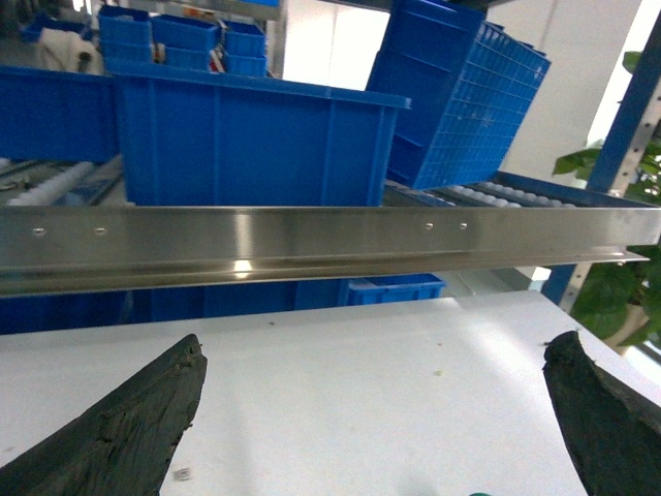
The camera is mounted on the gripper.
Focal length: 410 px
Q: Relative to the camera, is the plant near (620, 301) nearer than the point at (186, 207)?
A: no
